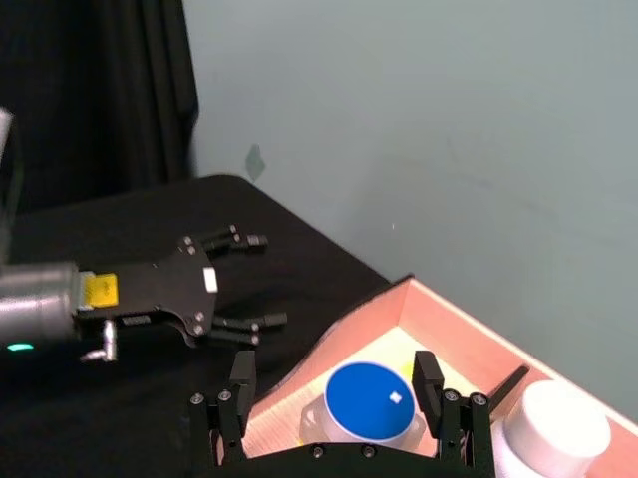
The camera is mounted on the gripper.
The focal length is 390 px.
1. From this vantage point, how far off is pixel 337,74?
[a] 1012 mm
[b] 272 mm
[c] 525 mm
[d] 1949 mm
c
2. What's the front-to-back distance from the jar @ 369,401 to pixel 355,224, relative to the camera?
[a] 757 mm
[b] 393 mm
b
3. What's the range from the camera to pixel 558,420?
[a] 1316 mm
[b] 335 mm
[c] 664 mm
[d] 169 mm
d
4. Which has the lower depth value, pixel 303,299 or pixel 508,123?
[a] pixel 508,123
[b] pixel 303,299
a
